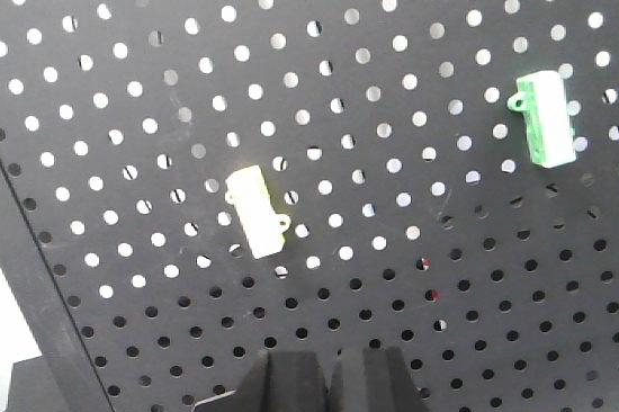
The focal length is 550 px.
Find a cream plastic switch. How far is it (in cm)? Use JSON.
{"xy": [265, 225], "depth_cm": 23.0}
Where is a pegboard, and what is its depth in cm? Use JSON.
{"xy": [535, 292], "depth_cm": 26.5}
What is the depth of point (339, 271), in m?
0.253
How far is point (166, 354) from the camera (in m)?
0.262
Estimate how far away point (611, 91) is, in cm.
23.9
